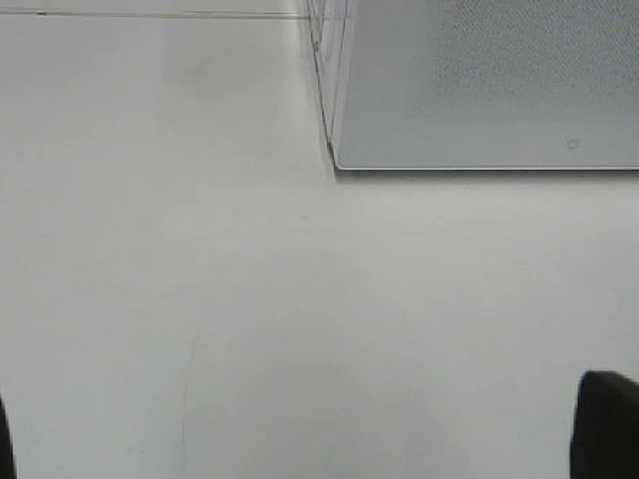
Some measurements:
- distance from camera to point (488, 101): 0.494 meters
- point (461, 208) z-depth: 0.520 meters
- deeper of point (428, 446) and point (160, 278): point (160, 278)
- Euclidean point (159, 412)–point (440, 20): 0.289 meters
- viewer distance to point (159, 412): 0.388 meters
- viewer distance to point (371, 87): 0.469 meters
